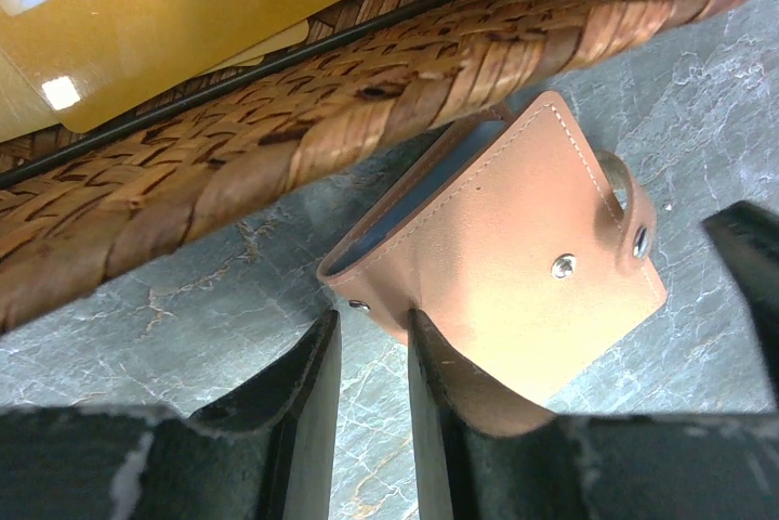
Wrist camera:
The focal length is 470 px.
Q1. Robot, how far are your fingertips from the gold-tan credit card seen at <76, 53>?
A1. Around 101 mm

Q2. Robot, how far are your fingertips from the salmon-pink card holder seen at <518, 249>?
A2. Around 50 mm

